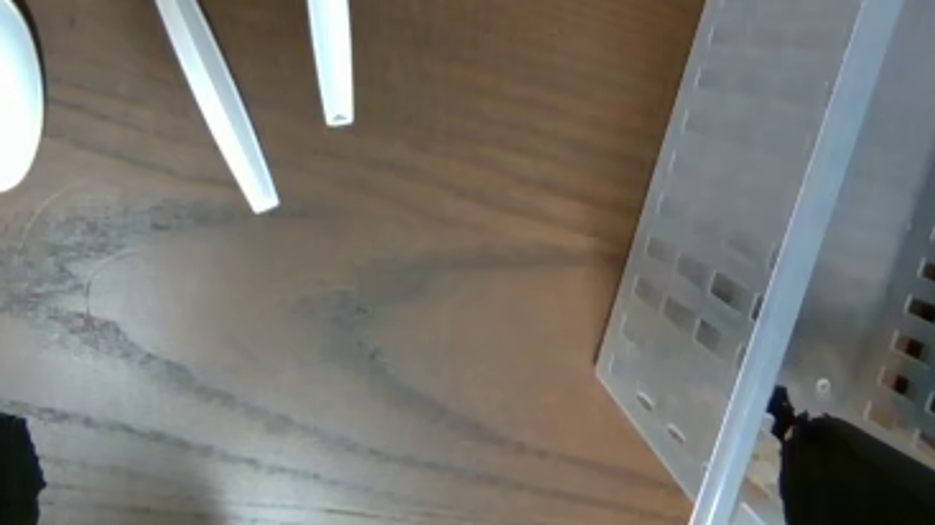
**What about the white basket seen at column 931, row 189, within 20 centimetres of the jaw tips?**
no

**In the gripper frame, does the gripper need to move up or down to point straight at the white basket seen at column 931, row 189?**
down

